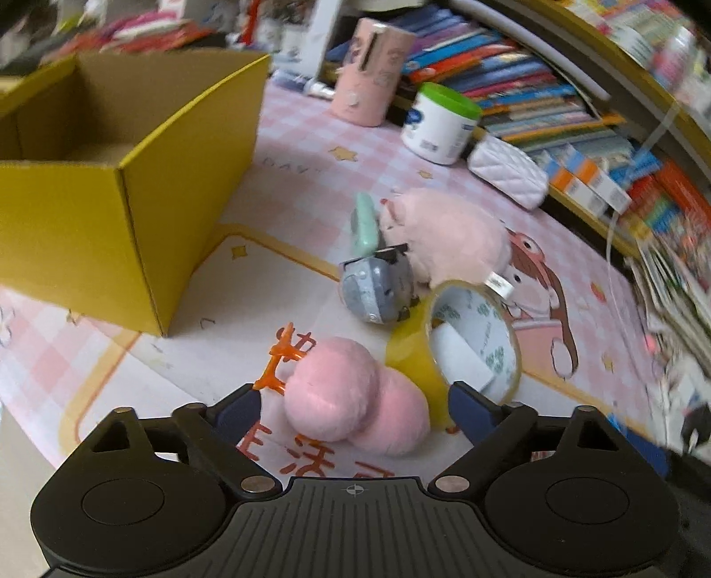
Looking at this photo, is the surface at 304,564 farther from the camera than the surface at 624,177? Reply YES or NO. NO.
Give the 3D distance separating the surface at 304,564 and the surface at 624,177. 72cm.
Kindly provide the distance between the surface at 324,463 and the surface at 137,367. 12cm.
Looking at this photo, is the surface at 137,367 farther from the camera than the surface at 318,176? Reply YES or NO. NO.
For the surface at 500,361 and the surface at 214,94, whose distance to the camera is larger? The surface at 500,361.
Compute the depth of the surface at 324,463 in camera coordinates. 17cm.
